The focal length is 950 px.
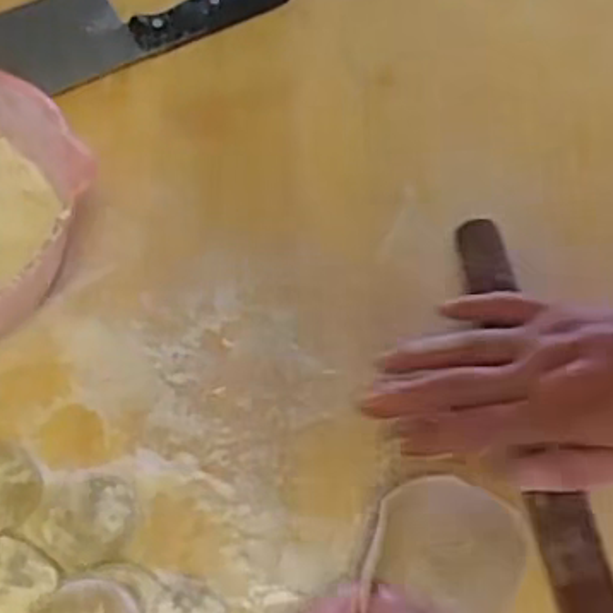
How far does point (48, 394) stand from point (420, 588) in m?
0.207

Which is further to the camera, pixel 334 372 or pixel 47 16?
pixel 47 16

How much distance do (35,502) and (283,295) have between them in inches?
6.49

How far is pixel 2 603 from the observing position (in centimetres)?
43.7

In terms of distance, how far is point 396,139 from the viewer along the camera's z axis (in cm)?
58.7

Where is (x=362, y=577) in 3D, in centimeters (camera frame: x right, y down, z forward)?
(2.4, 11.9, 43.9)

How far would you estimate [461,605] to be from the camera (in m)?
0.443

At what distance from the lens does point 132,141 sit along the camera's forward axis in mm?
564

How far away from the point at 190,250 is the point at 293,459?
132 mm

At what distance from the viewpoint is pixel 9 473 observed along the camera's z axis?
467mm

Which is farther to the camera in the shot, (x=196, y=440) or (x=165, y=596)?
(x=196, y=440)

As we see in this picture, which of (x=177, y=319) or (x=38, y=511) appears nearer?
(x=38, y=511)

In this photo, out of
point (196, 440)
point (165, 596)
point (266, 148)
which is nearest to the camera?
point (165, 596)

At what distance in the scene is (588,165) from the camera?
590 millimetres

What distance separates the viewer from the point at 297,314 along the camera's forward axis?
52.0 cm

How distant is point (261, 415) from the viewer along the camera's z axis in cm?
49.2

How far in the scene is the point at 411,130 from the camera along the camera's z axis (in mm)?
590

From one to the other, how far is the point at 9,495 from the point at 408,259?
0.239 metres

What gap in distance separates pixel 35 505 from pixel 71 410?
5.2cm

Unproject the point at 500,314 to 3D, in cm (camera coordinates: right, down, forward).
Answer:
(9.7, 0.3, 48.4)

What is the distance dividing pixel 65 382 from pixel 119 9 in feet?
0.836

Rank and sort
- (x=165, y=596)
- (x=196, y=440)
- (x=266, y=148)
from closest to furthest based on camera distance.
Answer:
(x=165, y=596), (x=196, y=440), (x=266, y=148)

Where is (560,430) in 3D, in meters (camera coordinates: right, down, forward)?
(0.115, 0.055, 0.443)
